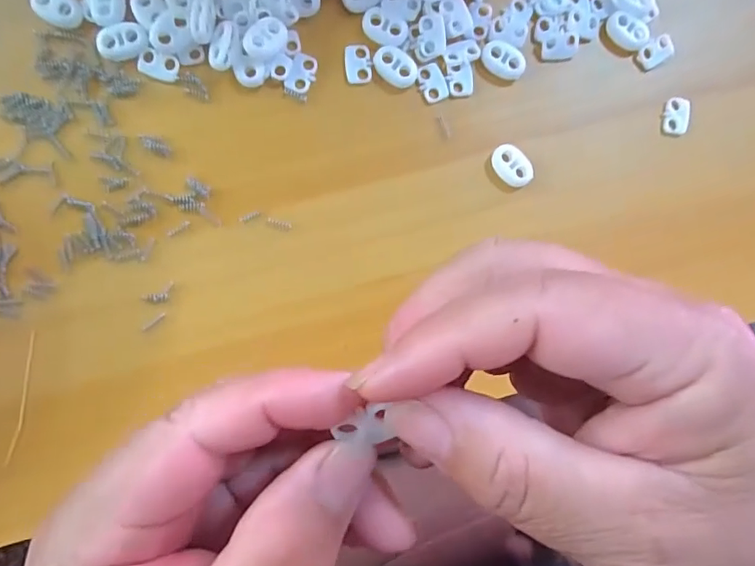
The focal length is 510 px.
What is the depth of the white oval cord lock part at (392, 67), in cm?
24.7
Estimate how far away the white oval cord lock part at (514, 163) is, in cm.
25.2
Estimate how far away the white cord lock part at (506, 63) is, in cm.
25.2
